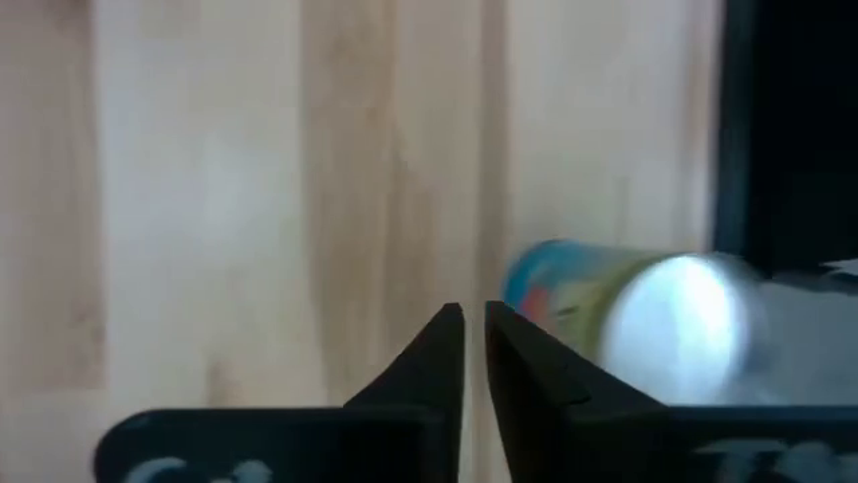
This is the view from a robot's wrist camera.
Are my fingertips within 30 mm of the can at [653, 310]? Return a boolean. False
